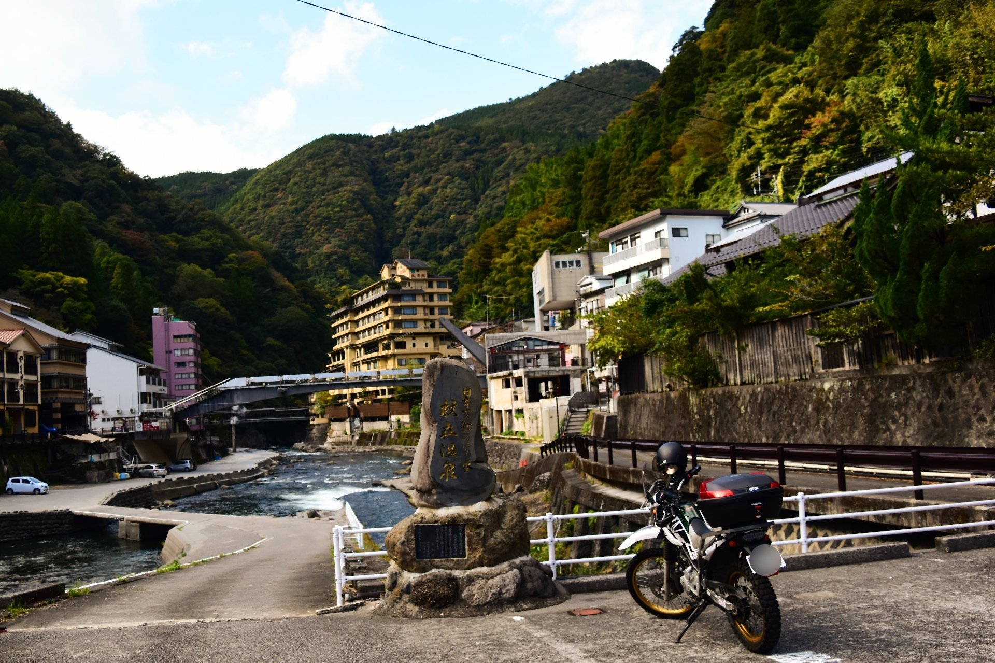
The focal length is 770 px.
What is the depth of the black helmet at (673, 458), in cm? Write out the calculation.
Edge pixels: (670, 441), (670, 475)
True size ≈ 30.7 cm
Size in pixels = 475 - 441 = 34 px
Depth = focal length · true size / size in pixels = 770 · 30.7 / 34 = 695.3 cm
